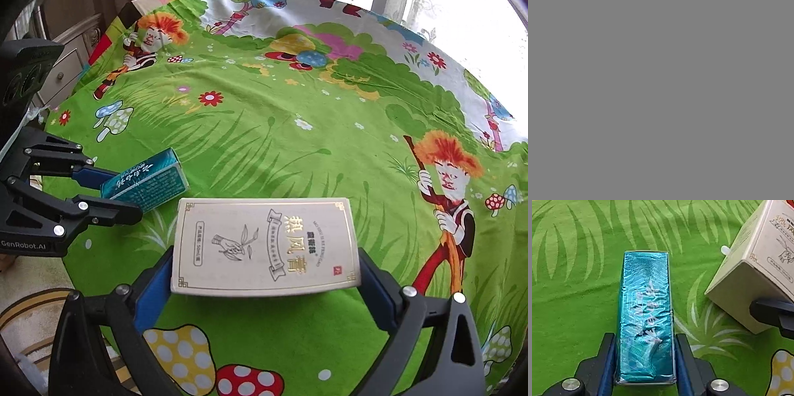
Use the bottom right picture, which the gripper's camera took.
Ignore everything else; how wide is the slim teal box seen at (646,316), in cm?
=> 2.5 cm
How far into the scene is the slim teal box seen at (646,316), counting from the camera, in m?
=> 0.107 m
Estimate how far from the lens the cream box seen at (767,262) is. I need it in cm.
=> 12.5 cm
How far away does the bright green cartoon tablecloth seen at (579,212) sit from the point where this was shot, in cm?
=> 18.0 cm
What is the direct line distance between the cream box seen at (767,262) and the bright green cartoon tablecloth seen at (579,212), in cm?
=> 14.2 cm
